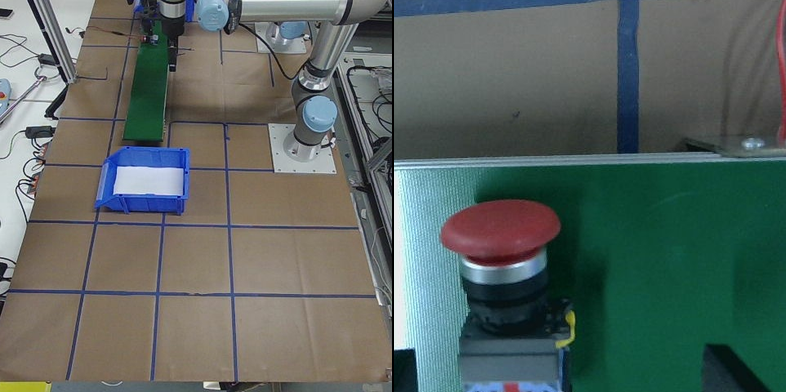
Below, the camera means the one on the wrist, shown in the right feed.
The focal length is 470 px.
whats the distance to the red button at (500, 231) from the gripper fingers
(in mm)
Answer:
About 50 mm
